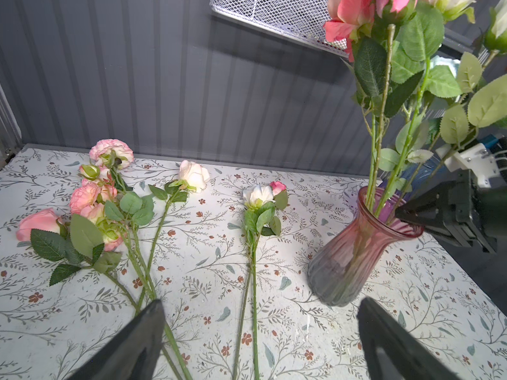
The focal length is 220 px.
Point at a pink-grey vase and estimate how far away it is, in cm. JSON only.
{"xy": [341, 266], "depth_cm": 37.6}
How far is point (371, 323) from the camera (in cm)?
8.3
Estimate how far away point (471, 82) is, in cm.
24.9
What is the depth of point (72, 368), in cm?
26.9
